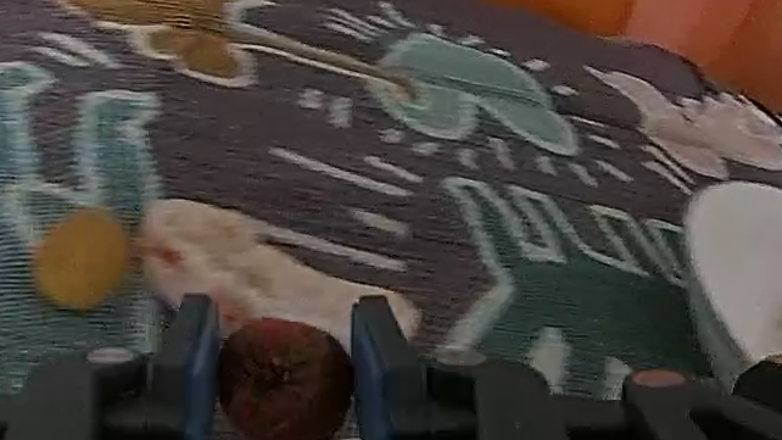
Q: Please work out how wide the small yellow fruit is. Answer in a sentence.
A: I'd put it at 0.030 metres.
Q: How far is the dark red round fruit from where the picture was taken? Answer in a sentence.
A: It's about 0.125 metres away.
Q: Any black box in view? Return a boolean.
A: False
